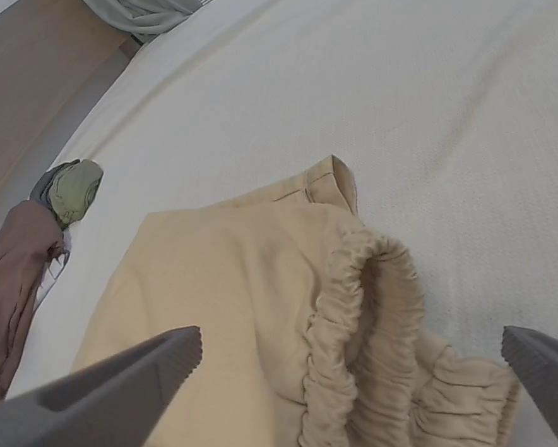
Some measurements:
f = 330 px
From where the picture was taken, the point at column 134, row 120 is about 0.59 meters away.
Measured from the camera, the point at column 369, row 179 is 0.19 meters away.
In camera coordinates, the point at column 262, row 152 has a depth of 0.27 meters.
In this image, the depth of the point at column 504, row 188 is roughly 0.13 meters.
Between the point at column 552, row 236 and the point at column 391, row 95, the object deeper in the scene is the point at column 391, row 95.
The estimated distance from the point at column 369, row 179 to the point at column 552, row 236 is 0.10 meters.
